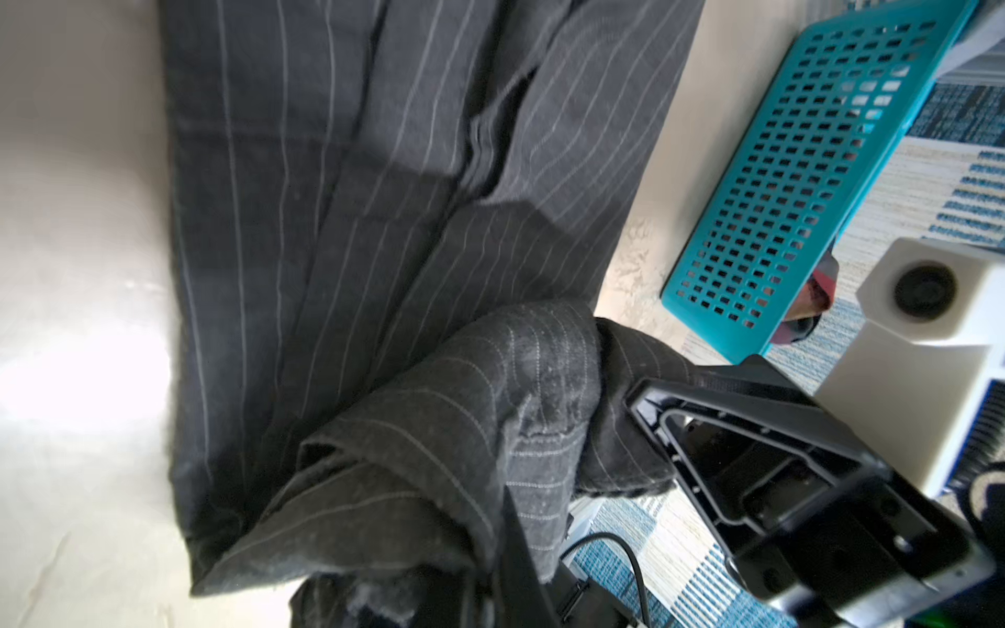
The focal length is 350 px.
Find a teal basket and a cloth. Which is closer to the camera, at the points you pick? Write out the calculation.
Teal basket: pixel (853, 83), depth ≈ 29.7 cm
Cloth: pixel (410, 151), depth ≈ 10.7 cm
Depths: 10.7 < 29.7
Closer: cloth
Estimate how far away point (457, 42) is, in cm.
10.1
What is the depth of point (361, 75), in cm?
9.2
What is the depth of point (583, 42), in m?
0.127
